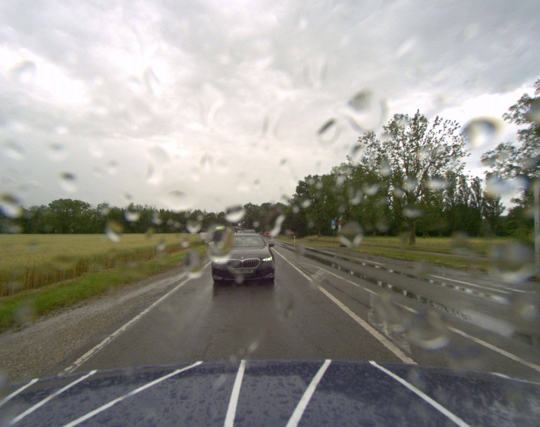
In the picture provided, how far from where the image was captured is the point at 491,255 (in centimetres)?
1912

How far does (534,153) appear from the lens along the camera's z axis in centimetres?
1510

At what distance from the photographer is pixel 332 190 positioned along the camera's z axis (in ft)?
154

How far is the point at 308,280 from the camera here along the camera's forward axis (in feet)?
27.1

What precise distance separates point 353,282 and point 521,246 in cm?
1635

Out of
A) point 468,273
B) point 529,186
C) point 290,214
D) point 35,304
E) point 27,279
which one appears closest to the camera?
point 35,304

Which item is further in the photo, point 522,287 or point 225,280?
point 522,287

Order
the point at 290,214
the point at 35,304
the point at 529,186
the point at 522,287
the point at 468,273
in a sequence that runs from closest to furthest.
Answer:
1. the point at 35,304
2. the point at 522,287
3. the point at 468,273
4. the point at 529,186
5. the point at 290,214

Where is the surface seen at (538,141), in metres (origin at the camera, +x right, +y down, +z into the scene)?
(13.58, -3.56, 14.73)

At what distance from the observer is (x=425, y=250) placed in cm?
2365

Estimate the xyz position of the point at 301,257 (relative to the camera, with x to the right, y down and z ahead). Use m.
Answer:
(1.90, 2.82, 15.97)

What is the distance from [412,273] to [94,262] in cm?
1411

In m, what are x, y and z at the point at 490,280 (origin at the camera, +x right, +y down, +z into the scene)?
(7.85, 2.48, 9.74)

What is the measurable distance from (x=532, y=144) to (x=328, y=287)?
18.1 meters

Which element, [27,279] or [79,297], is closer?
[79,297]

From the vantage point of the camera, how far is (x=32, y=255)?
1000cm

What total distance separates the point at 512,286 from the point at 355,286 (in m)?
5.39

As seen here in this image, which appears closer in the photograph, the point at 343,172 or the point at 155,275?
the point at 155,275

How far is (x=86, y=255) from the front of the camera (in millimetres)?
11145

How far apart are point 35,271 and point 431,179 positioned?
29491mm

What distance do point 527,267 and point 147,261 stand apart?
2079 cm

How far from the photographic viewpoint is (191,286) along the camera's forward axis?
7.37 m

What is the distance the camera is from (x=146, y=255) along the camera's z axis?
1648 centimetres
